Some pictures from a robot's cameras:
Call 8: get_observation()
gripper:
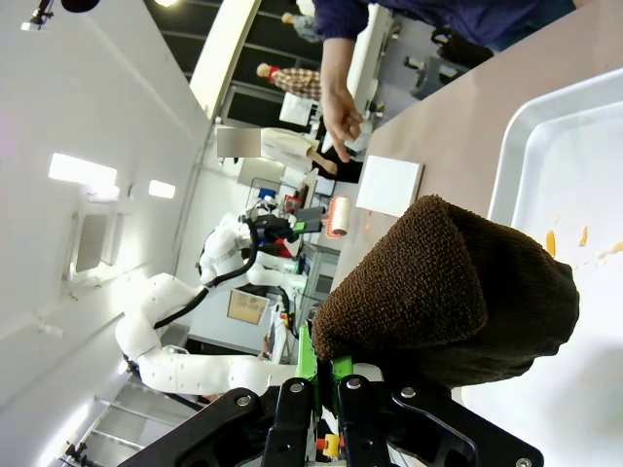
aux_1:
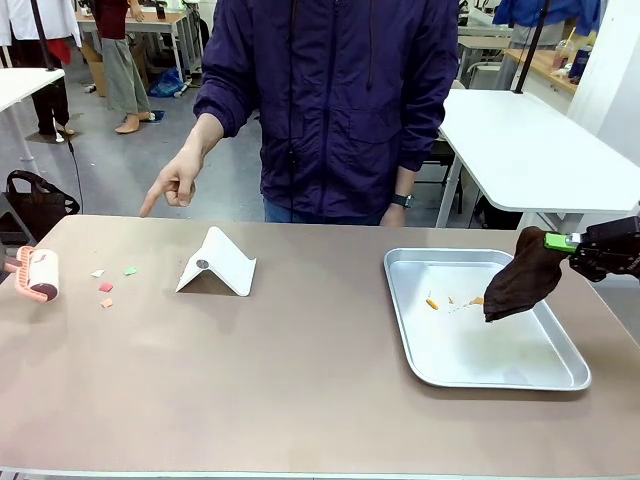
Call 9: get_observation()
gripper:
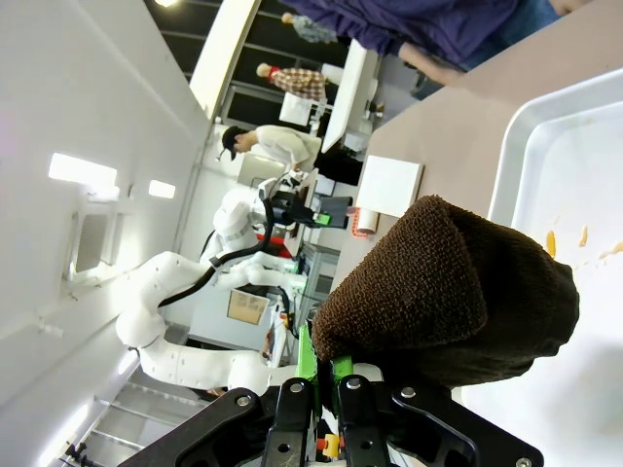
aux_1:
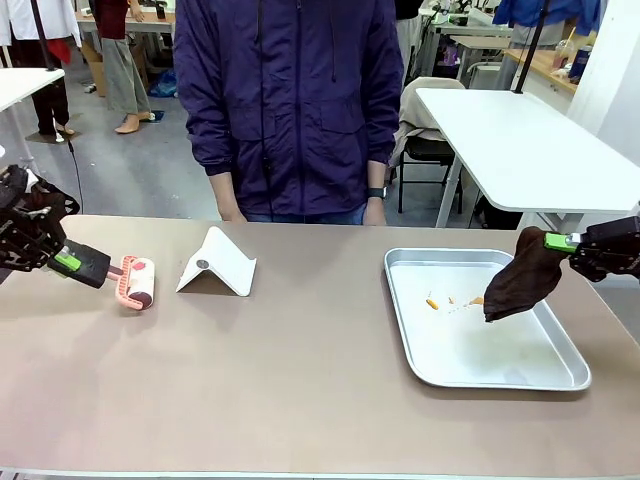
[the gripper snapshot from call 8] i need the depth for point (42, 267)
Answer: 1.9 m
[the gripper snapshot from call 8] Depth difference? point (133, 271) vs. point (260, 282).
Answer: 1.2 m
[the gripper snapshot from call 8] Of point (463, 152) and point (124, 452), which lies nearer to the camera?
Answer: point (463, 152)
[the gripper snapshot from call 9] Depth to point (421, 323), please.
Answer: 0.1 m
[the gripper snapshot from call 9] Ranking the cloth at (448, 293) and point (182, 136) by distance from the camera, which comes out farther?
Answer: point (182, 136)
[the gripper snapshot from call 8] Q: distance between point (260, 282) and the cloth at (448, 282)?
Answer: 2.3 m
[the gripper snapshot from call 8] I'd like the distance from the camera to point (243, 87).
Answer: 5.1 m
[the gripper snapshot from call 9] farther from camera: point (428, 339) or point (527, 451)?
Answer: point (428, 339)
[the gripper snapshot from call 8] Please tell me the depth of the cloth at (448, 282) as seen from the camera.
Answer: 0.1 m
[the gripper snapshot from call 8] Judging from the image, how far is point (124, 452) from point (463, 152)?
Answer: 3.7 m
